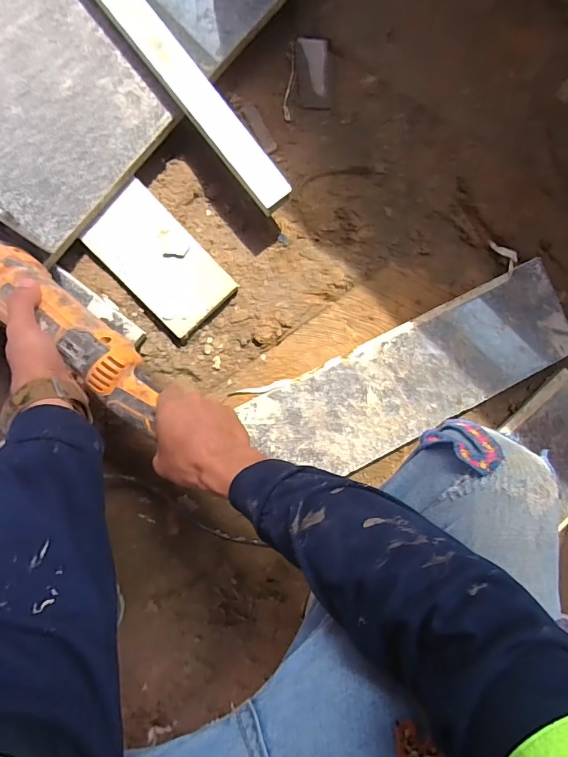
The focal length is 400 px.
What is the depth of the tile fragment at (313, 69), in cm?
54.0
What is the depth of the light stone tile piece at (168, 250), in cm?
52.0
